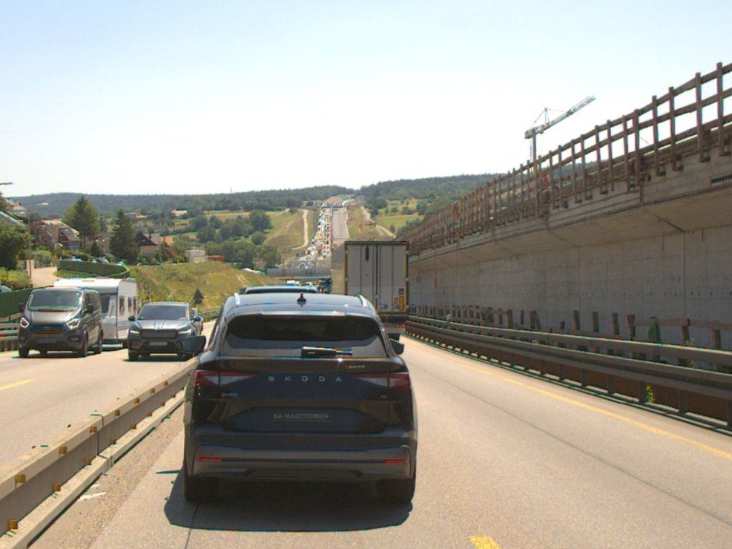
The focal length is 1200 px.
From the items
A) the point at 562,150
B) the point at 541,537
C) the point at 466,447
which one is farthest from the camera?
the point at 562,150

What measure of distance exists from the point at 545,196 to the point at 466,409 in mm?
22084

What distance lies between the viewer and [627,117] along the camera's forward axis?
97.3 ft

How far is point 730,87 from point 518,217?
20.3 meters

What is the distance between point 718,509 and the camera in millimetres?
9526

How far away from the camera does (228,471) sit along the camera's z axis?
826cm

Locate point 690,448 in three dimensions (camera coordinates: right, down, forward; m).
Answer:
(3.56, 1.83, 13.43)

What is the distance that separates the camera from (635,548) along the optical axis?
310 inches

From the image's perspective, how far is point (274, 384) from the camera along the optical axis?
8.37 metres

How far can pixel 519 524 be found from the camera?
8635 mm

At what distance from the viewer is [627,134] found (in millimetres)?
29610

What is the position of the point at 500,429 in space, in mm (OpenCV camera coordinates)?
(1675, 1852, 15126)

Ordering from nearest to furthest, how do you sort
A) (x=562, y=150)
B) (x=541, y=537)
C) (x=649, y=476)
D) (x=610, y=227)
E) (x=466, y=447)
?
1. (x=541, y=537)
2. (x=649, y=476)
3. (x=466, y=447)
4. (x=610, y=227)
5. (x=562, y=150)

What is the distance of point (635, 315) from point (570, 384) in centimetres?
535

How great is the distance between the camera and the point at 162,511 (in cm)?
877

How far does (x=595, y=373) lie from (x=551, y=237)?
14.7 meters

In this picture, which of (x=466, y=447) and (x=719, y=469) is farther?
(x=466, y=447)

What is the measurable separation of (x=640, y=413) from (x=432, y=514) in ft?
31.2

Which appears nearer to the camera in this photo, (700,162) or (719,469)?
(719,469)

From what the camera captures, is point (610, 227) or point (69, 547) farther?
point (610, 227)

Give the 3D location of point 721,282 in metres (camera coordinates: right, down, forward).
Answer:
(7.85, 0.17, 27.14)

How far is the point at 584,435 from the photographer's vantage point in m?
14.6

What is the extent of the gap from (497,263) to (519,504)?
149 feet
